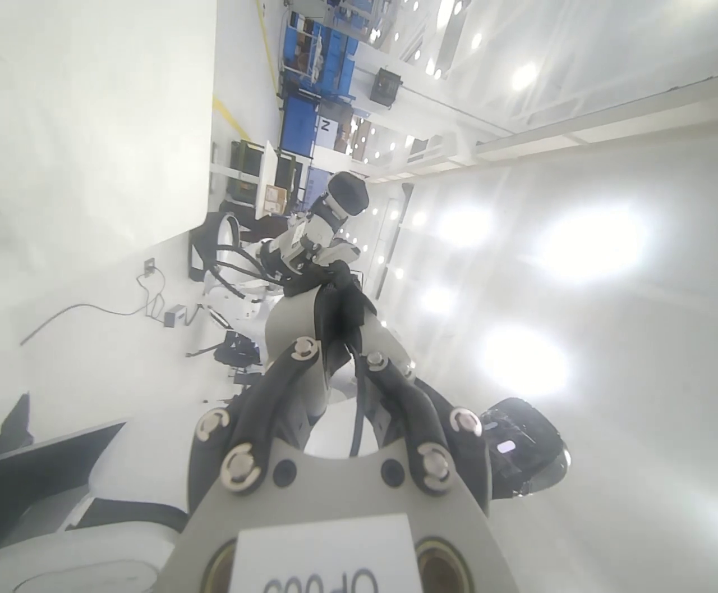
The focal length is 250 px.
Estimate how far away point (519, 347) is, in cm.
367.4
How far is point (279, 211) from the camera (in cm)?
240.5
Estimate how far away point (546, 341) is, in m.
3.380
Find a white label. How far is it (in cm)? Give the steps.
Location: (367, 555)
Opposite edges: (235, 553), (414, 553)
Apparent size = 414 − 235 = 179 px
Actual size ≈ 3.4 cm
Distance from the camera = focal length × actual size ÷ apparent size = 250 × 3.4 ÷ 179 = 4.7 cm
